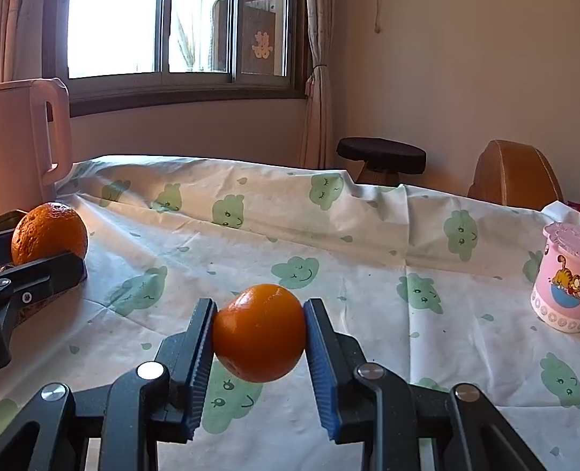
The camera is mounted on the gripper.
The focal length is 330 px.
What is the distance between the camera and pixel [4, 72]? I need it in metres. Tell me briefly.
Maybe 0.634 metres.

Need the closer of the large orange seen at [49, 233] and pixel [285, 204] to the camera. Tell me briefly.
Closer: the large orange seen at [49, 233]

